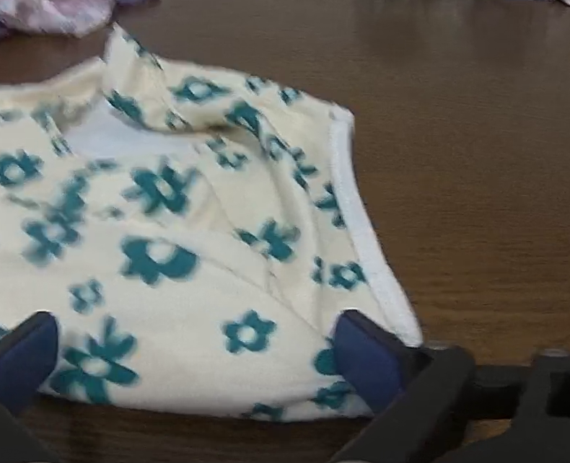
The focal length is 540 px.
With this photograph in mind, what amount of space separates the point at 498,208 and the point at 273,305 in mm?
135

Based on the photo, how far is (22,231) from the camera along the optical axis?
0.673 ft

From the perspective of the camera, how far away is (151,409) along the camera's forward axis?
0.156 meters

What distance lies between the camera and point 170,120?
0.919 feet

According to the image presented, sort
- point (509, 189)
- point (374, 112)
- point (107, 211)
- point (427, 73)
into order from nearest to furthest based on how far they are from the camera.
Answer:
point (107, 211)
point (509, 189)
point (374, 112)
point (427, 73)

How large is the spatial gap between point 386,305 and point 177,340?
7.4 centimetres

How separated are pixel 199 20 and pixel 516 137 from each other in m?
0.307

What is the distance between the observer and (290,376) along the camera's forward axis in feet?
0.516

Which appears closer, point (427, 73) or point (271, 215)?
point (271, 215)

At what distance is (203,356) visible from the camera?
16.3cm

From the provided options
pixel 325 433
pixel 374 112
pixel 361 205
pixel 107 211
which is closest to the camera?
pixel 325 433

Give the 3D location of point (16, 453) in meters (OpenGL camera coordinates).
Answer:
(-0.033, -0.029, -0.059)

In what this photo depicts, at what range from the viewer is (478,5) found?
53.1 centimetres

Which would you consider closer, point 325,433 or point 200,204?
point 325,433

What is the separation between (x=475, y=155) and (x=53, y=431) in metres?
0.244

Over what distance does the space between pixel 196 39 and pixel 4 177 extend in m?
0.229

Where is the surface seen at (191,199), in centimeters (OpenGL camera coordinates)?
(-3.7, 1.3, -21.1)

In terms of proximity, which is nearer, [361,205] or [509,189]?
[361,205]

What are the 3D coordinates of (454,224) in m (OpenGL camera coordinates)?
(0.077, 0.002, -0.236)

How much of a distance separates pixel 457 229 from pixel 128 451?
164 mm

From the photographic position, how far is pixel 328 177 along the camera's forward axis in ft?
0.809

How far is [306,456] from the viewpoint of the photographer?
0.150 m

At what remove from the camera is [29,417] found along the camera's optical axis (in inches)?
6.01
